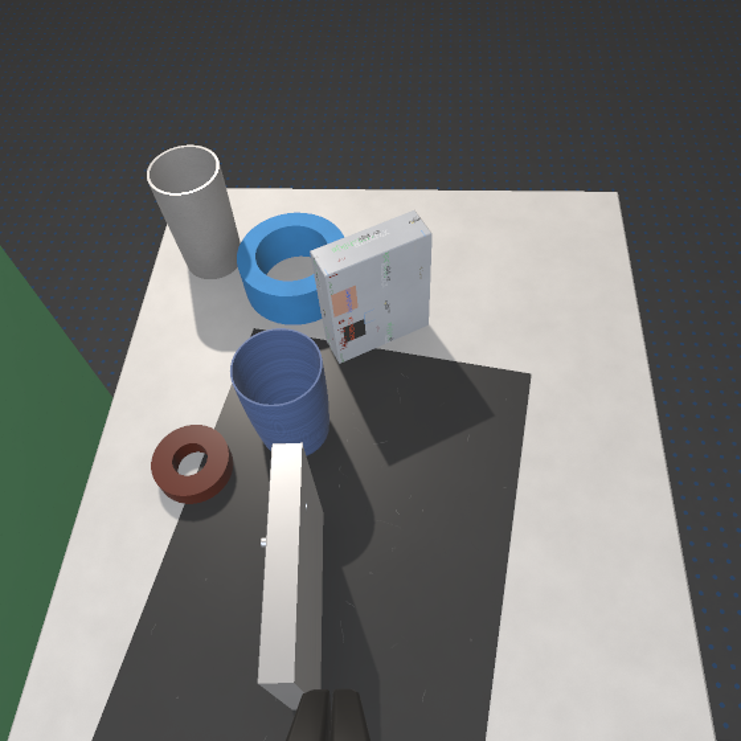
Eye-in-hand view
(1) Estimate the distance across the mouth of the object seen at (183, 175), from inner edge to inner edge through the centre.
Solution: Approx. 7 cm
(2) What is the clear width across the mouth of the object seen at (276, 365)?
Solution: Approx. 7 cm
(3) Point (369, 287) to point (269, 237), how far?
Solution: Approx. 17 cm
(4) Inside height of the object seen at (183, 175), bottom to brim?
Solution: Approx. 12 cm
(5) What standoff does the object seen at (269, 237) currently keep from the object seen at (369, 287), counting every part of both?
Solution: Approx. 3 cm
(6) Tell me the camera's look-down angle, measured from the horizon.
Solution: Approx. 58 deg
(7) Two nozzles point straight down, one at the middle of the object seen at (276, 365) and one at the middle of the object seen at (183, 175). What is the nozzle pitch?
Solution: Approx. 24 cm
